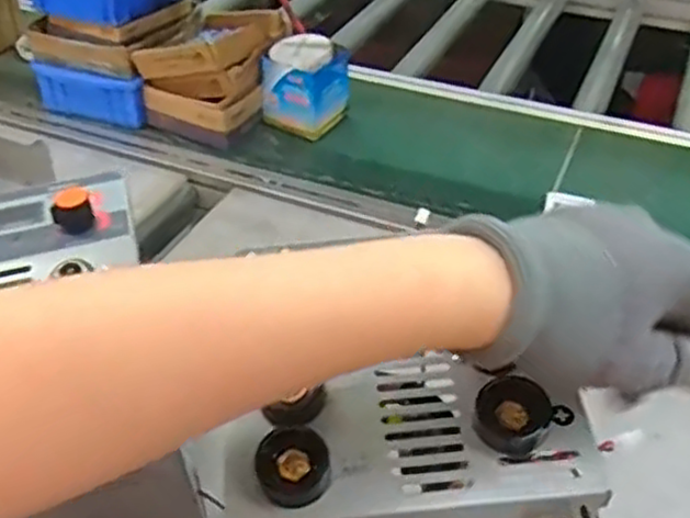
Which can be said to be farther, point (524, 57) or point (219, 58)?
point (524, 57)

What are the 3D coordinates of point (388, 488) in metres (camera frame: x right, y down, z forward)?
(0.018, 0.095, 0.324)

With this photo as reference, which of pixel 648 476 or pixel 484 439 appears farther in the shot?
pixel 648 476

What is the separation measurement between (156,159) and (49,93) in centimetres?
20.8

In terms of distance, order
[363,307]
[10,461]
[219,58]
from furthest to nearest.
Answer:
[219,58] > [363,307] > [10,461]

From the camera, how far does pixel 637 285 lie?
11.75 inches

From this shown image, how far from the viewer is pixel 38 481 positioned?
240 millimetres

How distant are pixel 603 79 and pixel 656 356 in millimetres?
1093

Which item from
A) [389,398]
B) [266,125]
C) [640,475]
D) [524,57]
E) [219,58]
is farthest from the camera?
[524,57]

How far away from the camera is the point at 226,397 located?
26.8 centimetres

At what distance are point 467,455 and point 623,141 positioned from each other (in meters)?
0.842

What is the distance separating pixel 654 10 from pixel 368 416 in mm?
1453

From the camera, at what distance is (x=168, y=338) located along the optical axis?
252mm

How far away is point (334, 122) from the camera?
1.112 metres

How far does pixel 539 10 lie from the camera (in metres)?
1.525

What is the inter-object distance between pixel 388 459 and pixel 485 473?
1.57 inches

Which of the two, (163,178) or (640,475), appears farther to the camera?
(163,178)

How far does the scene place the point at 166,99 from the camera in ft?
3.507

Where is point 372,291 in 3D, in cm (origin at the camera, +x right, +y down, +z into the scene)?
(1.0, 1.1, 27.7)

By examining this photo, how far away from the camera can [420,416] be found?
34.6 cm

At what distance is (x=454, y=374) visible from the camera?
35.1cm

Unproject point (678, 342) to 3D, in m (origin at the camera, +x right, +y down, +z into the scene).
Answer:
(0.132, 0.033, 0.318)

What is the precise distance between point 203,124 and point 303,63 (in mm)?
158
